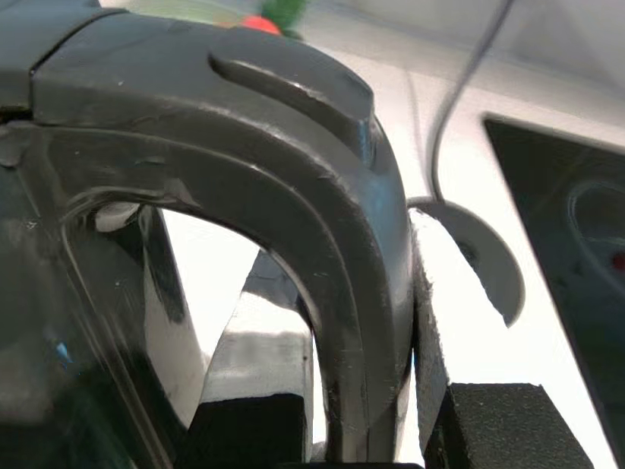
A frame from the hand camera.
Q1. Of the two, point (x=470, y=13) and point (x=541, y=278), which is closest to the camera?
A1. Point (x=541, y=278).

Q2. Tell me the distance between the camera and point (x=474, y=4). A rough figure will do.
A2. Roughly 60 cm.

Q3. Which is at less depth: point (x=530, y=348) or point (x=529, y=44)?
A3. Point (x=530, y=348).

Q4. Quick check: how far is point (x=541, y=278) from point (x=474, y=4)? A rough figure will do.
A4. Roughly 34 cm.

Q5. distance camera point (x=623, y=143)
A rough figure will do.
A5. Roughly 73 cm.

Q6. What's the depth to point (x=623, y=283)? A rough figure will do.
A6. Roughly 52 cm.

